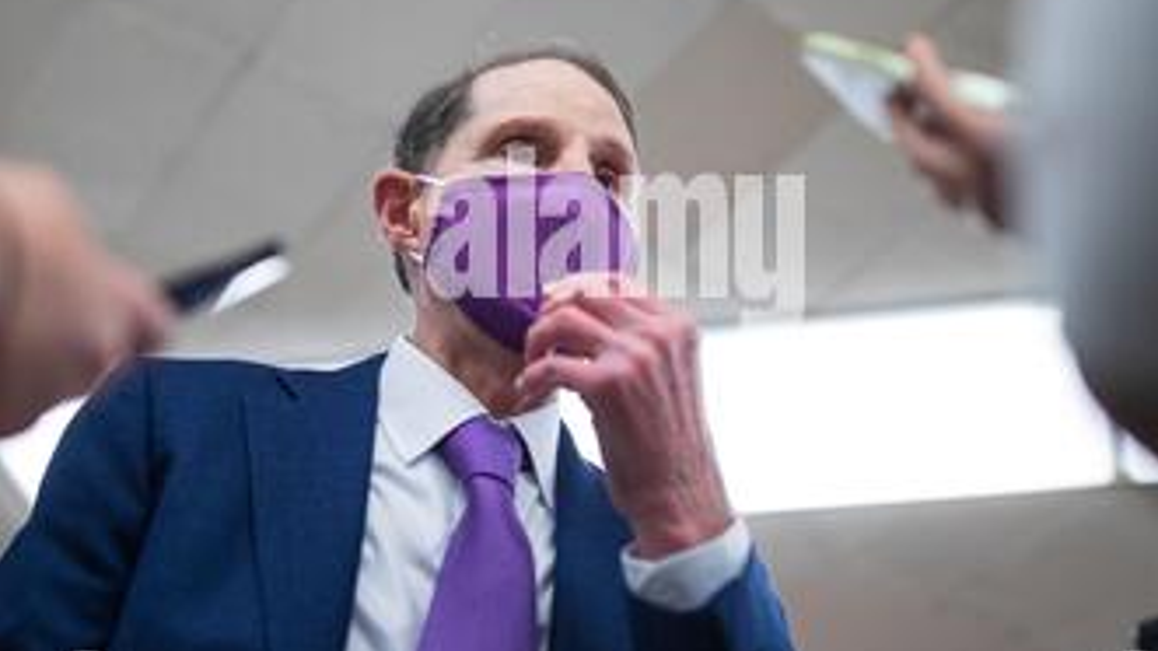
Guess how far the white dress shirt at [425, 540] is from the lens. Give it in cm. Around 122.9 centimetres
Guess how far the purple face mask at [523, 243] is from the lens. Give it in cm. Around 133.5 centimetres
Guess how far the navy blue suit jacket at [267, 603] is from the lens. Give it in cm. Around 113.1 centimetres
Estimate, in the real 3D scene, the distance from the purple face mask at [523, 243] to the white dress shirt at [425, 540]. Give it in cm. Around 21.6 centimetres
